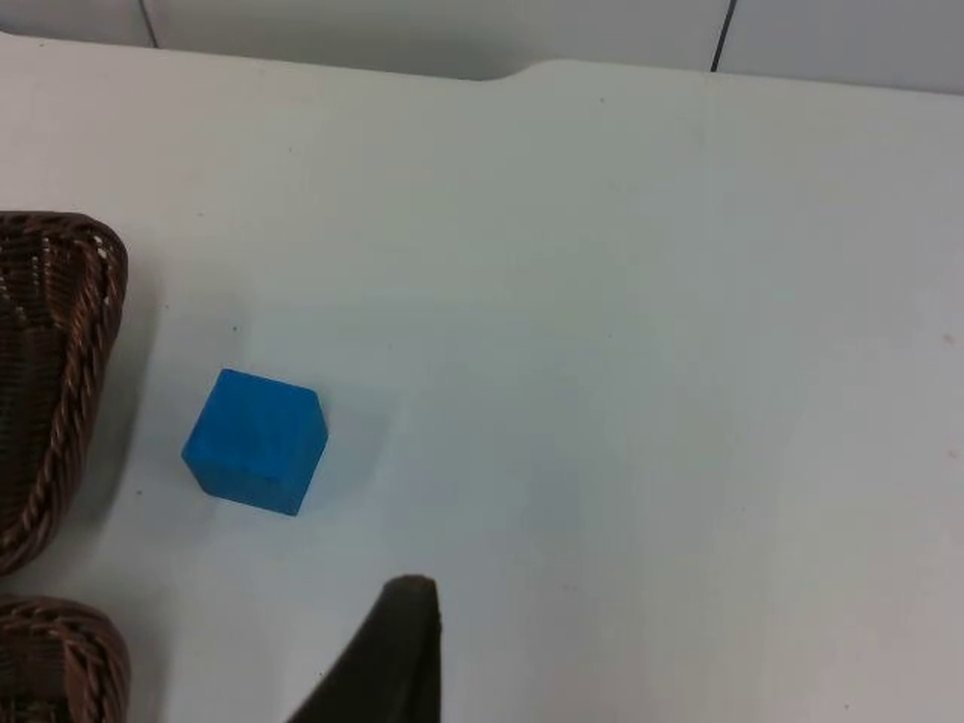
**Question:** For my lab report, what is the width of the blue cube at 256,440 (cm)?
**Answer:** Just about 6.5 centimeters.

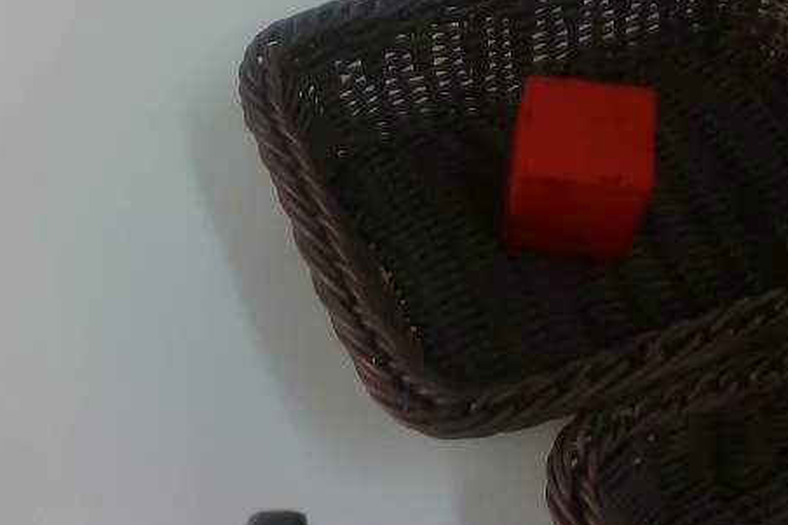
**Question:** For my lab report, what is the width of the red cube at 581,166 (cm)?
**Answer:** Just about 5.1 centimeters.

